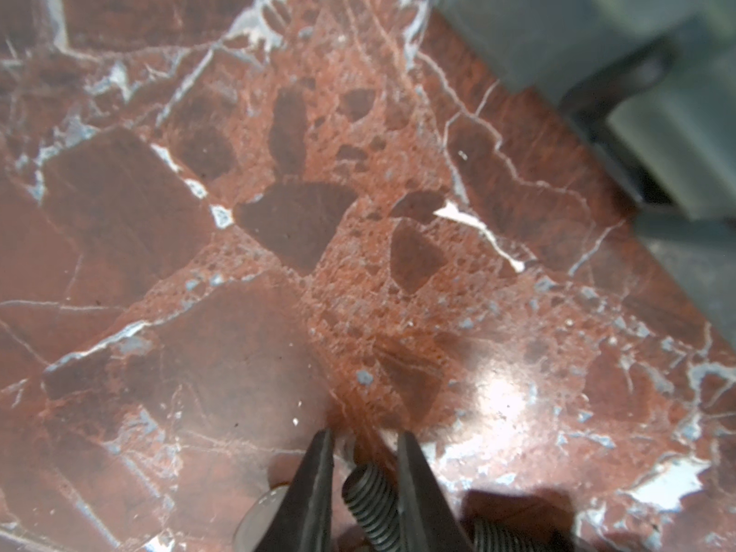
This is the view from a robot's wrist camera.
depth to the dark threaded screw near column 370, row 499 = 9.4cm
straight-line distance the dark threaded screw near column 370, row 499 to the surface at column 142, row 236 = 9.9cm
the surface at column 142, row 236 distance from lens = 8.9cm
